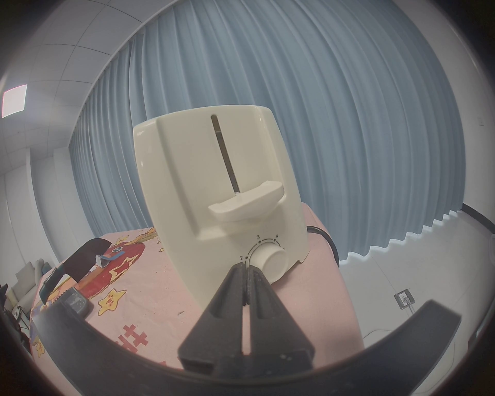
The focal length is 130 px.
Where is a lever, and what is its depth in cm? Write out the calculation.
Pixel: (247, 202)
Opposite edges: (216, 218), (284, 191)
Apparent size = sqrt((284 - 216)^2 + (218 - 191)^2) = 73 px
True size ≈ 4.5 cm
Distance = focal length * true size / apparent size = 130 * 4.5 / 73 = 8.0 cm
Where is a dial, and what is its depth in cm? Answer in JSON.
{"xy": [270, 258], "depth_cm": 8.8}
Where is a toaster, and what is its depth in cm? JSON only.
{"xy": [195, 169], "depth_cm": 7.5}
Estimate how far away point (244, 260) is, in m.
0.089
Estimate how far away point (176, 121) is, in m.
0.069
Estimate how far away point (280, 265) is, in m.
0.095
